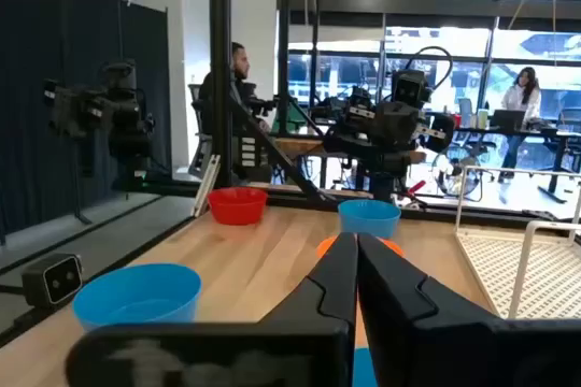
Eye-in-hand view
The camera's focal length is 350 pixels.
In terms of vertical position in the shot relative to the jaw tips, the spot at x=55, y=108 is further up.
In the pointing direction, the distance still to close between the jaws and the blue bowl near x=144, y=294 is 0.242 m.
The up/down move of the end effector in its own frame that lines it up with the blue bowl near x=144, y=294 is 0.199 m down.
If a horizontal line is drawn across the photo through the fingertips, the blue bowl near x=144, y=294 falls below it.
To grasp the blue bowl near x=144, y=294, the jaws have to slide left.
